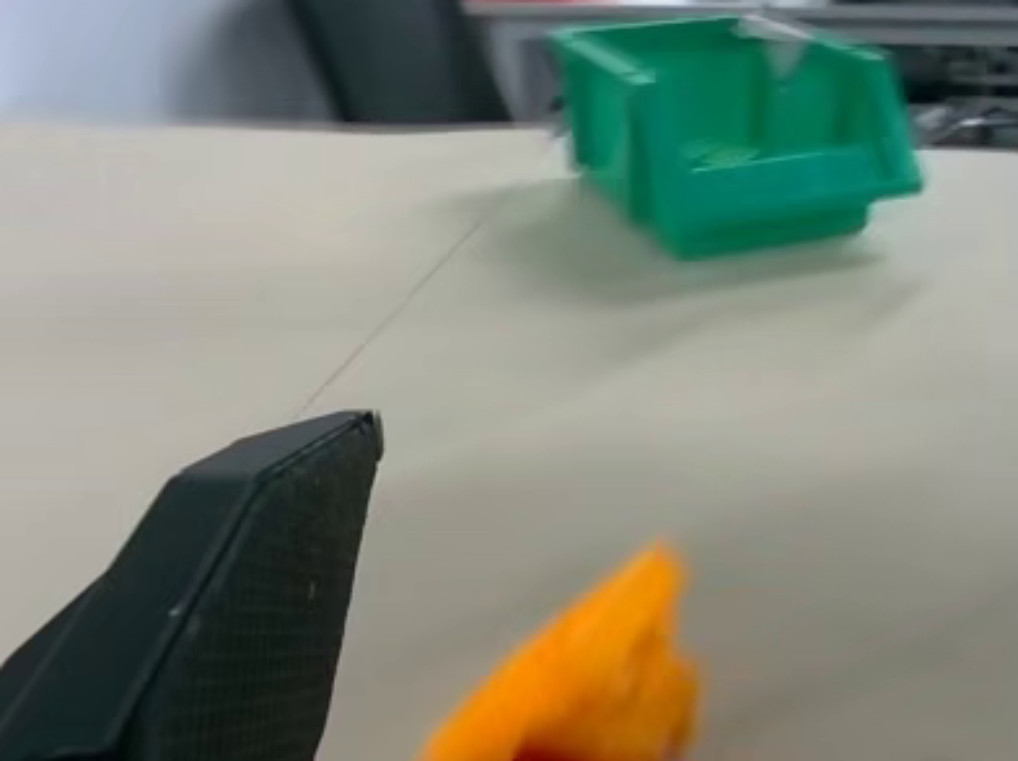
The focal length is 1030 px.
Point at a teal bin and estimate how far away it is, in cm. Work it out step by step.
Location: (734, 141)
Endpoints: (574, 152), (902, 103)
Apparent size = sqrt((902 - 574)^2 + (152 - 103)^2) = 332 px
Real size: about 19.8 cm
Distance from the camera = focal length * real size / apparent size = 1030 * 19.8 / 332 = 61.4 cm
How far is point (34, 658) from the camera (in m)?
0.061
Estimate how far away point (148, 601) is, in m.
0.063
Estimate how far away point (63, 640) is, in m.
0.061
